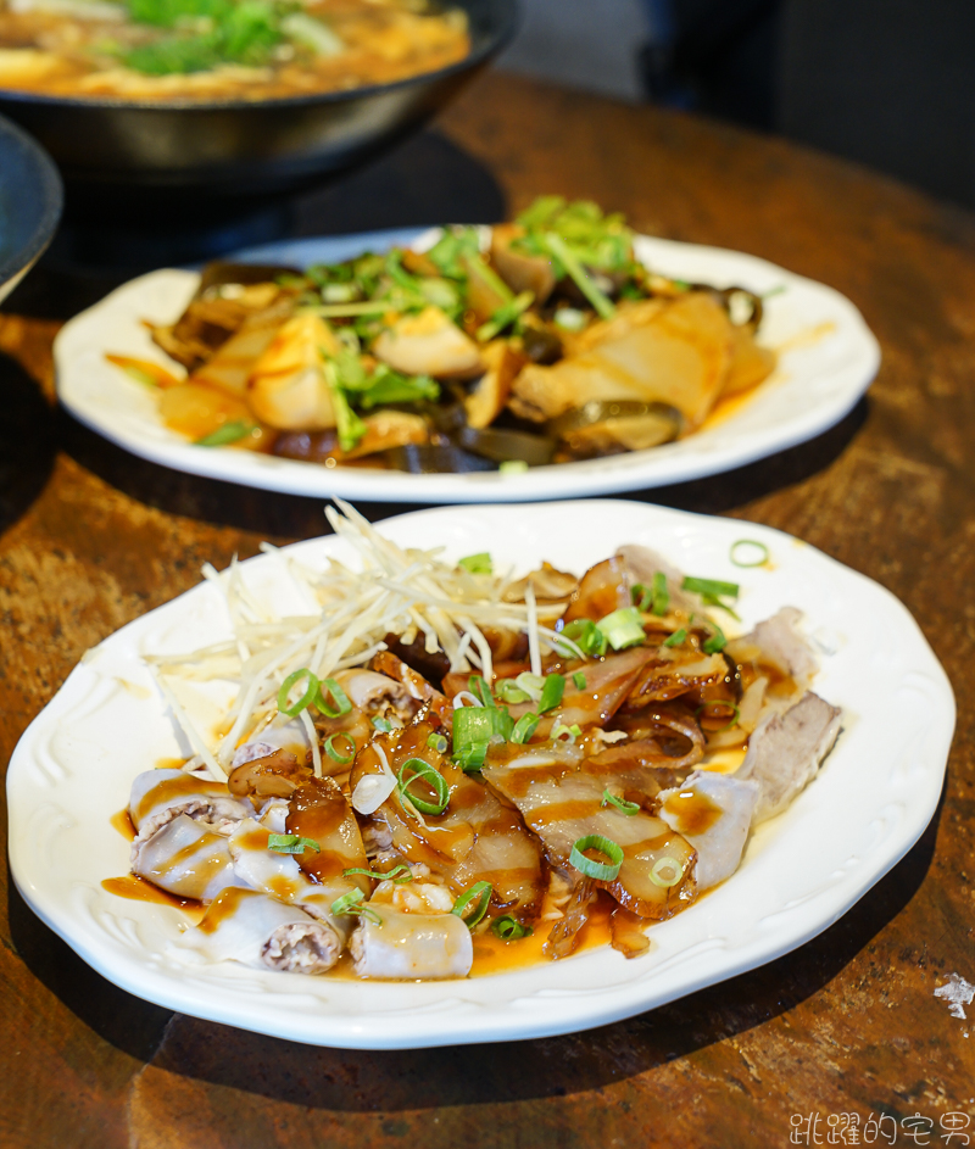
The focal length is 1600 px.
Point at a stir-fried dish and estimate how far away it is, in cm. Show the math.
Pixel: (472, 763)
Edges: (131, 818), (825, 702)
Size in pixels = sqrt((825 - 131)**2 + (818 - 702)**2) = 704 px
True size ~ 17.9 cm
Depth = focal length * true size / size in pixels = 1600 * 17.9 / 704 = 40.7 cm
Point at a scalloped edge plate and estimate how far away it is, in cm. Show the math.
Pixel: (730, 442)
Edges: (60, 388), (870, 381)
Size in pixels = sqrt((870 - 60)**2 + (388 - 381)**2) = 810 px
True size ~ 27.9 cm
Depth = focal length * true size / size in pixels = 1600 * 27.9 / 810 = 55.1 cm
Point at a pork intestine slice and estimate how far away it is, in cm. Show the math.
Pixel: (265, 935)
Edges: (188, 930), (341, 948)
Size in pixels = sqrt((341 - 188)**2 + (948 - 930)**2) = 154 px
True size ~ 3.5 cm
Depth = focal length * true size / size in pixels = 1600 * 3.5 / 154 = 36.4 cm
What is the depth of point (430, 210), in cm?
72.8
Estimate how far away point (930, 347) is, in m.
0.63
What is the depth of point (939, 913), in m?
0.40
